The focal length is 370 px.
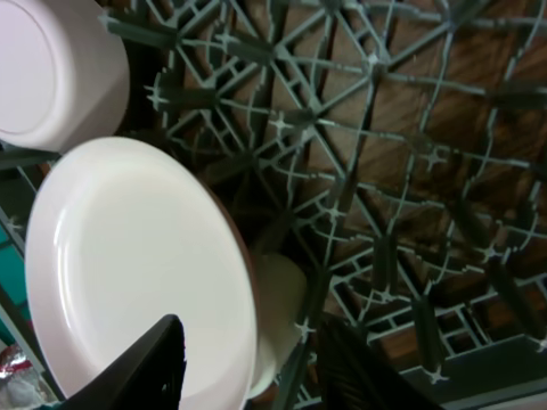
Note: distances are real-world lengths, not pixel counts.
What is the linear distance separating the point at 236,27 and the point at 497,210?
0.215 m

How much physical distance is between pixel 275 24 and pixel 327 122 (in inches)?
2.96

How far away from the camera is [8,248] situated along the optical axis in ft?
1.021

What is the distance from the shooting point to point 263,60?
0.251 m

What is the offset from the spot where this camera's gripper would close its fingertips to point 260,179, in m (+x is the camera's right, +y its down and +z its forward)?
(-0.004, -0.054, 0.189)

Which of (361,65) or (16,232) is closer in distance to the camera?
(361,65)

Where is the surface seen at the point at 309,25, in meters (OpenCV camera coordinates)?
(0.023, -0.119, 0.245)

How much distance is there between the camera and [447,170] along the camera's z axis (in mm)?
252

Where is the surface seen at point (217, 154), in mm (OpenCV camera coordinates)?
(-44, -40, 286)

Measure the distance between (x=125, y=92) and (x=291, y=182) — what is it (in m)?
0.133

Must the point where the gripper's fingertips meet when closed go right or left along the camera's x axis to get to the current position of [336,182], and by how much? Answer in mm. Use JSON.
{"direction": "right", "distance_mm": 51}

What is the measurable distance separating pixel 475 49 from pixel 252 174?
0.539 ft

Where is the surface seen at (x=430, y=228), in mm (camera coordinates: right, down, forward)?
(109, 16, 265)

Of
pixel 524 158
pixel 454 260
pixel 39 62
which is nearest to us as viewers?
pixel 39 62

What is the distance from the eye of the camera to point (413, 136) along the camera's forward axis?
251 millimetres

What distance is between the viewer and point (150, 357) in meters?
0.068

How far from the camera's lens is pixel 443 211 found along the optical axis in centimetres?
25.8

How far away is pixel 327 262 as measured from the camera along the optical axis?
28.5cm

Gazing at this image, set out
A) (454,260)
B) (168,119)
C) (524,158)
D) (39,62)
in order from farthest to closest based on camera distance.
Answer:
(168,119) > (454,260) > (524,158) > (39,62)

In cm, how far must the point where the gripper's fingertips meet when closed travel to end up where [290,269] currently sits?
16.8

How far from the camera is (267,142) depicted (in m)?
0.276

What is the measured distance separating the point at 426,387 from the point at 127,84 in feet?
0.979

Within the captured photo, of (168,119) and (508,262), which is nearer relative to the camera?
(508,262)

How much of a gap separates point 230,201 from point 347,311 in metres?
0.125

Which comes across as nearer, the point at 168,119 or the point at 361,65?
the point at 361,65

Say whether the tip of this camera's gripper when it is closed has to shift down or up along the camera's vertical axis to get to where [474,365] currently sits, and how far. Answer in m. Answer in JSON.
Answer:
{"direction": "down", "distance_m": 0.075}

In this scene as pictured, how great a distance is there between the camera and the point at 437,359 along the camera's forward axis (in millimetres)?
208
